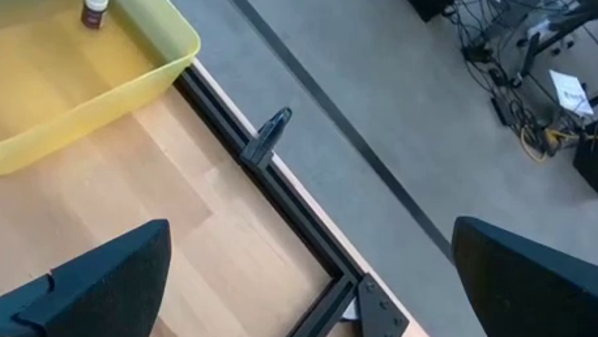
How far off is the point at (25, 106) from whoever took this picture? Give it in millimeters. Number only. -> 310
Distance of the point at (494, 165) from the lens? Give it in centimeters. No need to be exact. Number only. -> 218
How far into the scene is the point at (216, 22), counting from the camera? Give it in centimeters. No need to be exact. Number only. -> 163
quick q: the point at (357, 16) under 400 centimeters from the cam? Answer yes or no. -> yes
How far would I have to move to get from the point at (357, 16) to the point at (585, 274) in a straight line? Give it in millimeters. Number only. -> 2229
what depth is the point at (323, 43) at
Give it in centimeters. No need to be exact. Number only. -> 191
